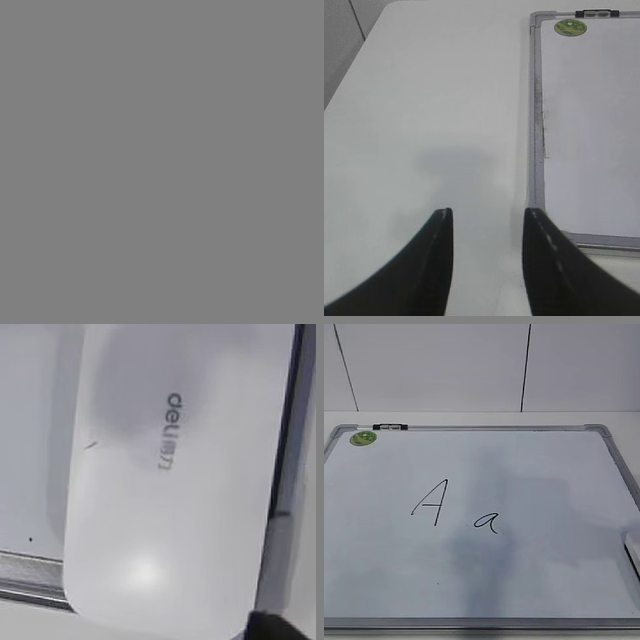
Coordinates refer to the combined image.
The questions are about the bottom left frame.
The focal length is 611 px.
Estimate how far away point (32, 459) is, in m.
0.234
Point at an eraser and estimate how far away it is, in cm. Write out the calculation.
Pixel: (183, 436)
Edges: (75, 423), (276, 450)
Span in pixels = sqrt((276 - 75)**2 + (450 - 423)**2) = 203 px
Real span ~ 6.1 cm
Depth = focal length * real span / span in pixels = 611 * 6.1 / 203 = 18.4 cm
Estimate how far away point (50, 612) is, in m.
0.246
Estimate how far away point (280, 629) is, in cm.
10.8
